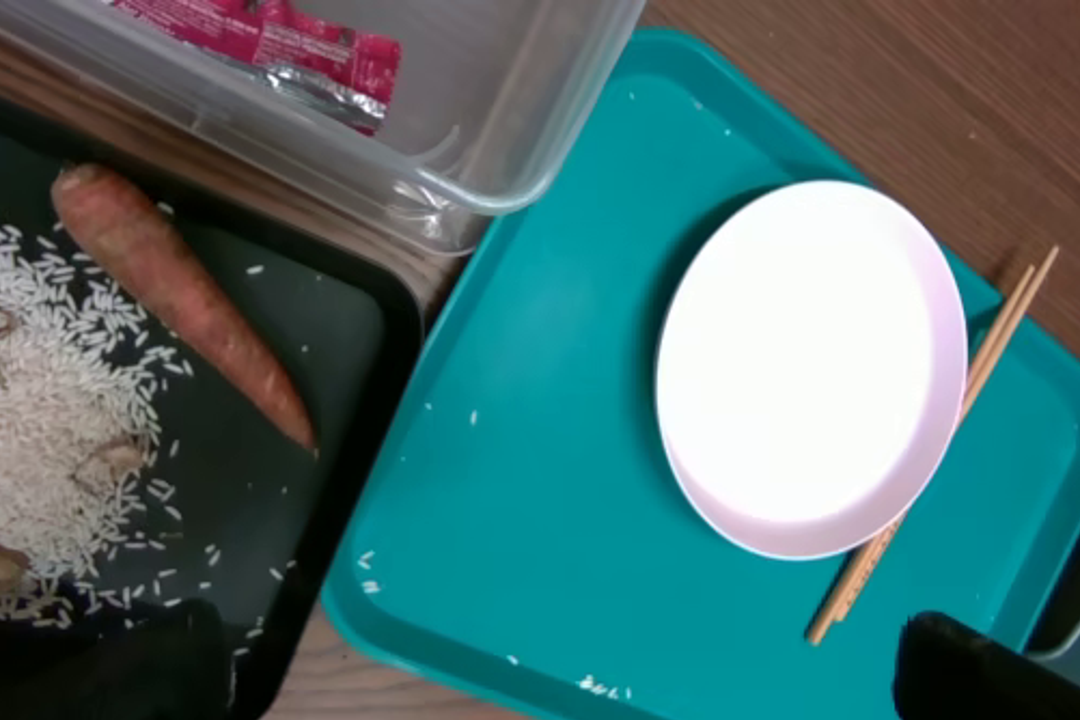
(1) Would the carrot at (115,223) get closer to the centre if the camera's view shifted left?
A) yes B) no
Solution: A) yes
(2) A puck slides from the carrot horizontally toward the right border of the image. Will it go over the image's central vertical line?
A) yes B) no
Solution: A) yes
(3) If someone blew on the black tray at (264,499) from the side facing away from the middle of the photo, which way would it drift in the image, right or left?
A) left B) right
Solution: B) right
